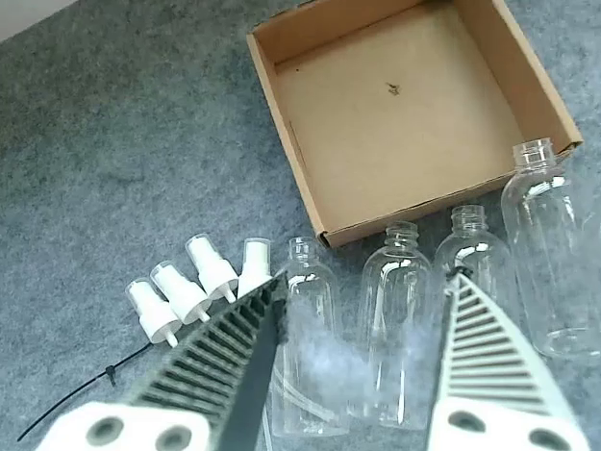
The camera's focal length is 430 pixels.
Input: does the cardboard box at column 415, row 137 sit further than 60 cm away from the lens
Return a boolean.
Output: False
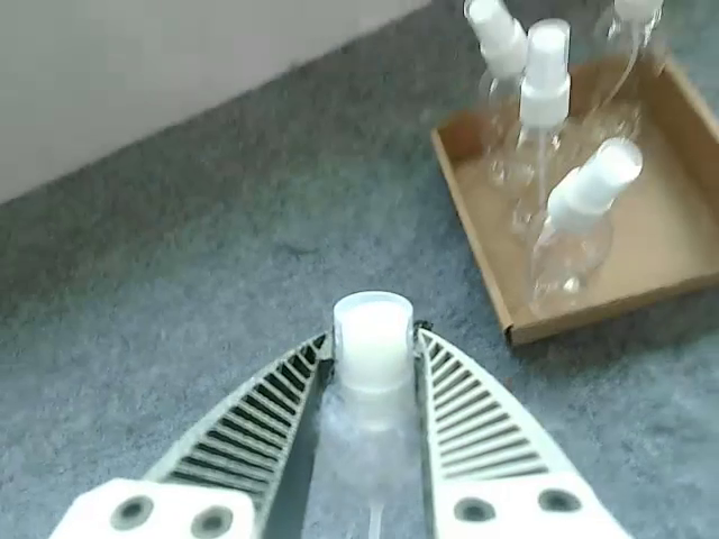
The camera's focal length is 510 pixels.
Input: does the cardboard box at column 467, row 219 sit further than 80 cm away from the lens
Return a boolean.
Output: False
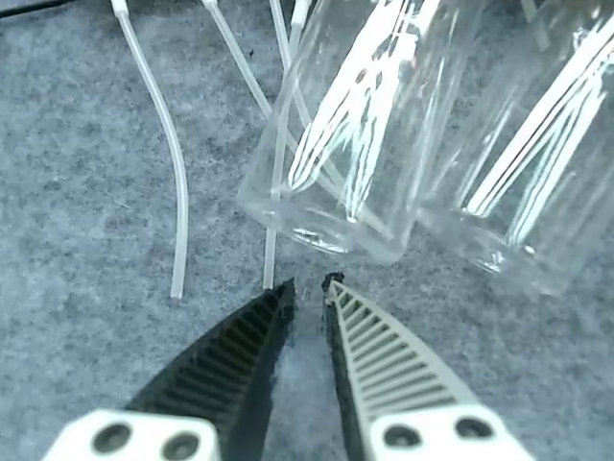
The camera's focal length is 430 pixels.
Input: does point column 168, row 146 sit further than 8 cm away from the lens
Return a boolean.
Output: True
